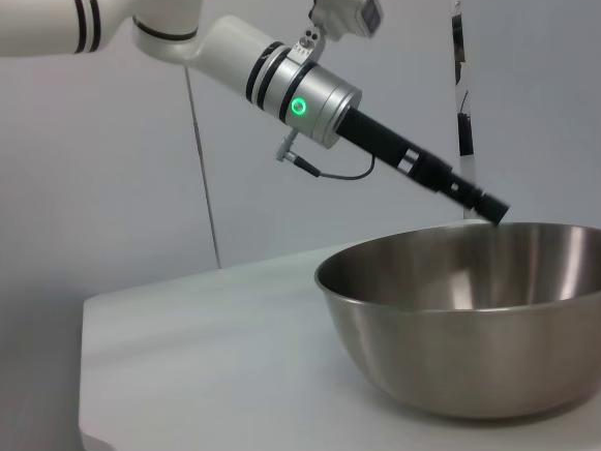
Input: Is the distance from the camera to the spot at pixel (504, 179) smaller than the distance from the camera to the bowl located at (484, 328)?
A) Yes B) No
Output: B)
